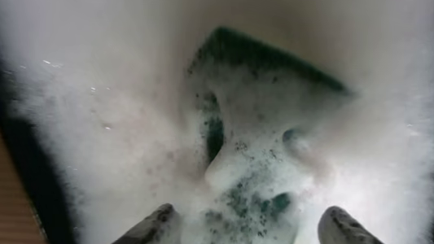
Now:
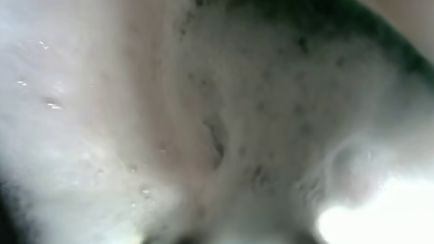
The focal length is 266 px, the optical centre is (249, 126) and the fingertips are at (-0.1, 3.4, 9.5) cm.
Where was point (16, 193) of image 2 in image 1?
[73, 193]
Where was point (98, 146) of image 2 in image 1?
[132, 157]
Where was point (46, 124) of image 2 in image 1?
[101, 141]
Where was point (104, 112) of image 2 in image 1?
[139, 134]
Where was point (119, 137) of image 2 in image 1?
[145, 151]
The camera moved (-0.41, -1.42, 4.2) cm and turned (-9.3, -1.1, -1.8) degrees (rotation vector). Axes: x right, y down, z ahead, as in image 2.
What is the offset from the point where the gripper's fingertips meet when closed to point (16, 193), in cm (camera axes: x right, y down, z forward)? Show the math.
Match in image 1: (73, 193)
Lens distortion: small
With the camera's turn undone = (73, 193) rotated by (9.3, 1.1, 1.8) degrees = (83, 143)
Shift in x = 83 - 16 = 67 px
Pixels from centre = 83 - 249 = -166 px
Depth = (focal length * move right - pixels from centre * move ahead) / shift = (266 * (-0.41) - (-166) * 4.2) / 67 = (-109.06 - (-697.2)) / 67 = 588.14 / 67 = 8.8 cm
Right of the camera = (x - centre x) * depth / focal length = (16 - 249) * 8.8 / 266 = -7.7 cm
Down from the camera = (y - centre y) * depth / focal length = (193 - 126) * 8.8 / 266 = 2.2 cm
Offset = (right, down, depth) - fingertips = (-7.7, 2.2, 8.8) - (-0.1, 3.4, 9.5) = (-7.6, -1.2, -0.7) cm
Would closing now pinch that exact spot? no
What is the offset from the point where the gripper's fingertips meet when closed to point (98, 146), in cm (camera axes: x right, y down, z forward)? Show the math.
Match in image 1: (132, 157)
Lens distortion: small
With the camera's turn undone = (132, 157) rotated by (9.3, 1.1, 1.8) degrees = (138, 110)
Shift in x = 138 - 98 = 40 px
Pixels from centre = 138 - 249 = -111 px
Depth = (focal length * move right - pixels from centre * move ahead) / shift = (266 * (-0.41) - (-111) * 4.2) / 40 = (-109.06 - (-466.2)) / 40 = 357.14 / 40 = 8.9 cm
Right of the camera = (x - centre x) * depth / focal length = (98 - 249) * 8.9 / 266 = -5.1 cm
Down from the camera = (y - centre y) * depth / focal length = (146 - 126) * 8.9 / 266 = 0.7 cm
Offset = (right, down, depth) - fingertips = (-5.1, 0.7, 8.9) - (-0.1, 3.4, 9.5) = (-5.0, -2.7, -0.6) cm
Would closing now pinch that exact spot? no
